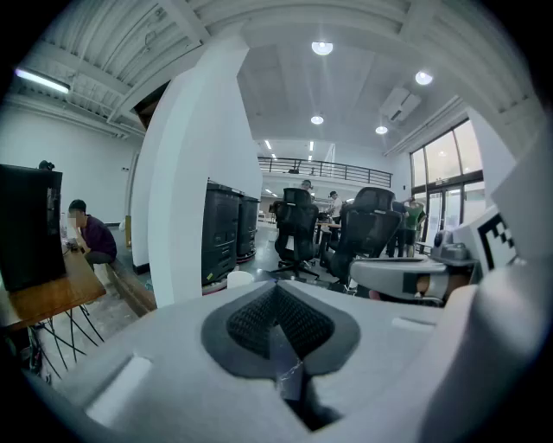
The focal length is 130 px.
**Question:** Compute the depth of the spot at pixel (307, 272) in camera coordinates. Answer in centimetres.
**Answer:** 169.0 cm

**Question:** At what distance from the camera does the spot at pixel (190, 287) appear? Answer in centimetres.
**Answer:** 66.7 cm

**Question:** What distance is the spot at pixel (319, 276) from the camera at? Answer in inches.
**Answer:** 66.6 in

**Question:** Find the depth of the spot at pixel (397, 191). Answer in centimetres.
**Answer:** 526.0 cm

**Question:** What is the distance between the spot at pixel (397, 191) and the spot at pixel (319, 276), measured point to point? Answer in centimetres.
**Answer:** 706.3 cm

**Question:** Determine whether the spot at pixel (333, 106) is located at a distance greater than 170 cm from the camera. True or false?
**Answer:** true

